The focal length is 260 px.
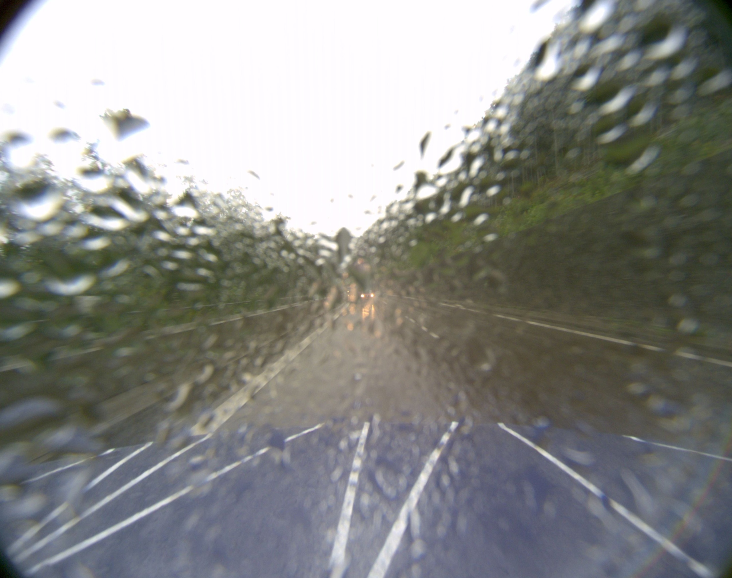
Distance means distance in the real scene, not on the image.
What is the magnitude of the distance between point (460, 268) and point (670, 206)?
1616 centimetres

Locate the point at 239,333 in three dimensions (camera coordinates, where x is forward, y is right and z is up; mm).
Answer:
(7061, -3441, -1211)

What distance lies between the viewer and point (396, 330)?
33.3 ft

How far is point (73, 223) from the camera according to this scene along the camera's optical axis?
18697mm

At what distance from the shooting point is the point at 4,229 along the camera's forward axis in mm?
20981

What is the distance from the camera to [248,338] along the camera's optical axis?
24.6ft

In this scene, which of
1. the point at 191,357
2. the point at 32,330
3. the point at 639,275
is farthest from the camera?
the point at 32,330

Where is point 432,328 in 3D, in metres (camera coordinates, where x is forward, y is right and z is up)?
(10.67, 2.74, -1.61)

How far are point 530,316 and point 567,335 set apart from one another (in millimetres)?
3966

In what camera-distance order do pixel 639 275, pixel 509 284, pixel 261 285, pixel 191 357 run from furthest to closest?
pixel 261 285 > pixel 509 284 > pixel 639 275 > pixel 191 357

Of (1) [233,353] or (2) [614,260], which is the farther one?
(2) [614,260]

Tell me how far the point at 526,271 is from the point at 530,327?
5.03 metres

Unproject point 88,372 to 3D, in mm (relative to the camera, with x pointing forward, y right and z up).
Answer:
(3270, -3483, -1051)

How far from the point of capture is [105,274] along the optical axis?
10074 millimetres

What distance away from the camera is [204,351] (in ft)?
18.4

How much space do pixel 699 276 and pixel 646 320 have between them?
148 cm

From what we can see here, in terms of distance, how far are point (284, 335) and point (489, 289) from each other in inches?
539

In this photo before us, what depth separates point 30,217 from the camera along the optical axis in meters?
17.7

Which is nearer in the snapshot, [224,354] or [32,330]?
[224,354]

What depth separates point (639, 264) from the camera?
7.79 meters

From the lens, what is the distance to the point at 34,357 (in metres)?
8.70

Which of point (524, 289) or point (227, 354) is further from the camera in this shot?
point (524, 289)

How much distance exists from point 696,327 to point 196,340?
36.6 ft
